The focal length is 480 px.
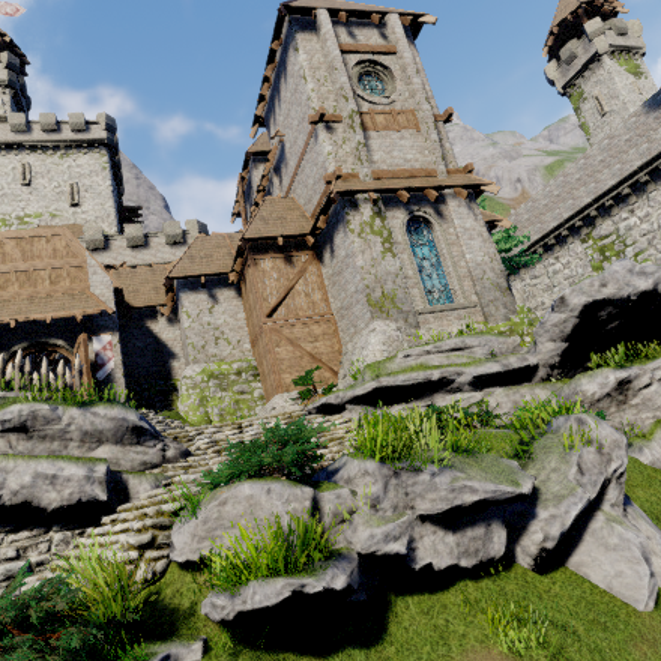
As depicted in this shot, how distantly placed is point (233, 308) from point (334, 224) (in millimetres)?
6240

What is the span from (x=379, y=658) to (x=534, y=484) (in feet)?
11.3

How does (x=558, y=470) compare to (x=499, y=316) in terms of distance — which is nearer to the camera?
(x=558, y=470)

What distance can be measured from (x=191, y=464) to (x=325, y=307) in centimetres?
944

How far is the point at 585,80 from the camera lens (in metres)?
53.6

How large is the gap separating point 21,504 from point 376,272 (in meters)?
13.1

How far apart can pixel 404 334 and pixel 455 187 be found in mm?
6946

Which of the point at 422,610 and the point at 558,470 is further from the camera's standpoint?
the point at 558,470

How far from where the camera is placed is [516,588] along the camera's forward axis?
291 inches

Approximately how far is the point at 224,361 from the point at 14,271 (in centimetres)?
978

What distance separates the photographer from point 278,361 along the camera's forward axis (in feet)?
61.4

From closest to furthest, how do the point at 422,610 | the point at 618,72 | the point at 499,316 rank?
1. the point at 422,610
2. the point at 499,316
3. the point at 618,72

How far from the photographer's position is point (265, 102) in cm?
2514

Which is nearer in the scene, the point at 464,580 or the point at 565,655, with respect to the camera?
the point at 565,655

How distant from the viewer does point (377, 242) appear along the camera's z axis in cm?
1815

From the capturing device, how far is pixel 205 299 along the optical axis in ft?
71.4

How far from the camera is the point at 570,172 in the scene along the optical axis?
28647 mm

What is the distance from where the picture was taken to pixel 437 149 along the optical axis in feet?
67.6

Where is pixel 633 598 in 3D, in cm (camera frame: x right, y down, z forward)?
(424, 382, 720)

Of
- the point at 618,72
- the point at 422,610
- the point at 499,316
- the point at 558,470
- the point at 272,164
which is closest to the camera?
the point at 422,610

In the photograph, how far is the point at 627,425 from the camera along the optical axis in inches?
515

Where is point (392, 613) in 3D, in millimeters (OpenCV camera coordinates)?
(862, 4065, 6895)

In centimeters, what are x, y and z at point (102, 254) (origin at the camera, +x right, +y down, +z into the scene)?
(-1767, -586, 3562)
